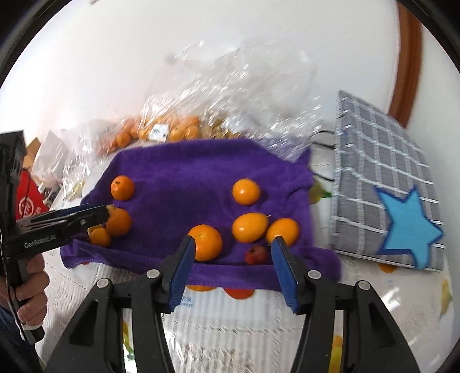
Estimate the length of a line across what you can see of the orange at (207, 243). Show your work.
Actual size ≈ 4.0 cm
Edges: (201, 224), (212, 259)
Size in the image = √((212 - 201)² + (259 - 224)²) = 37 px
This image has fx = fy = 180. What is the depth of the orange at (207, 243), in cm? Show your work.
Distance = focal length · actual size / size in the image = 180 · 4.0 / 37 = 19.5 cm
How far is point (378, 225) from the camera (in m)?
0.171
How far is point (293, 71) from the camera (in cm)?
18.2
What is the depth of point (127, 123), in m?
0.384
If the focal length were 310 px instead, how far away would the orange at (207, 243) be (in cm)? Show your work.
Distance = focal length · actual size / size in the image = 310 · 4.0 / 37 = 33.5 cm
